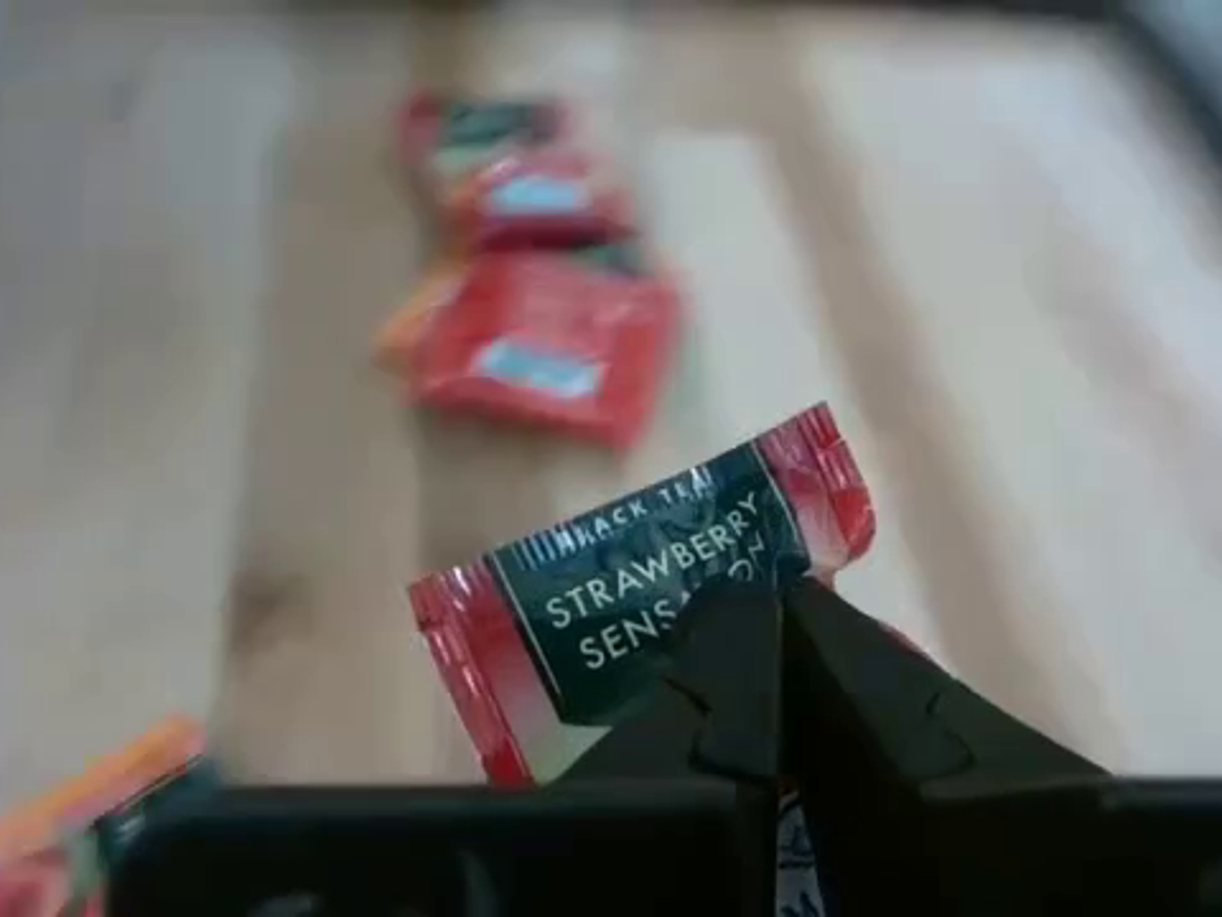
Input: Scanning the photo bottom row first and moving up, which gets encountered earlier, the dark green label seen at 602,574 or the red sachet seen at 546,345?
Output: The dark green label.
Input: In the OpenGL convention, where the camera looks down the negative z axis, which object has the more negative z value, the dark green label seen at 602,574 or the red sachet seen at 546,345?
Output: The red sachet.
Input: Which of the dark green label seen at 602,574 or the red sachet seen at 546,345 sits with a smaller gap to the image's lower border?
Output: The dark green label.
